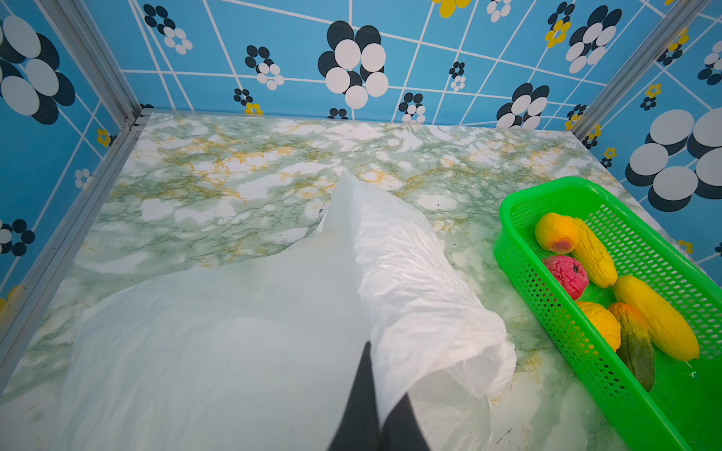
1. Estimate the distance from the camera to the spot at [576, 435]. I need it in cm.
The camera sees the spot at [576, 435] at a depth of 31.4 centimeters.
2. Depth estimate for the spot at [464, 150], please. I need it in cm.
From the lens, the spot at [464, 150] is about 62.4 centimeters away.
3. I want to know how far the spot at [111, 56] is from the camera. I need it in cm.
Measured from the camera, the spot at [111, 56] is 45.7 centimeters away.
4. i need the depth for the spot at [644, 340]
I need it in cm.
Relative to the camera, the spot at [644, 340] sits at a depth of 35.0 centimeters.
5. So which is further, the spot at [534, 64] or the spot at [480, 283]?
Between the spot at [534, 64] and the spot at [480, 283], the more distant from the lens is the spot at [534, 64].
